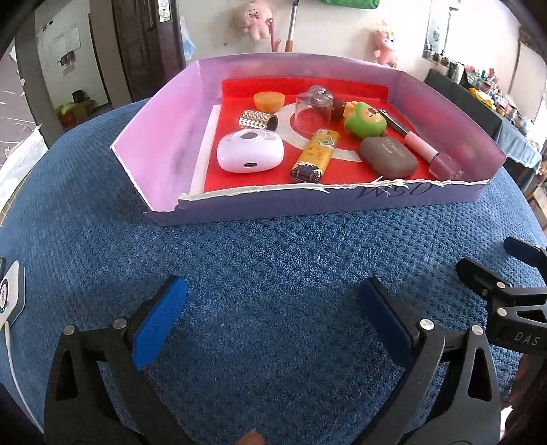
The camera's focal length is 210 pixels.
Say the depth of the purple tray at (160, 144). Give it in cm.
13.3 centimeters
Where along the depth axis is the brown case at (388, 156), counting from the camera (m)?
0.154 meters
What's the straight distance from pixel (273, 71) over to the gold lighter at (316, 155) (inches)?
6.7 inches
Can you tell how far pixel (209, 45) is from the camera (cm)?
81.3 centimeters
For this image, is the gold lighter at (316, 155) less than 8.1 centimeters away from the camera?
no
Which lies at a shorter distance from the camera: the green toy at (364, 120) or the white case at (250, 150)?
the white case
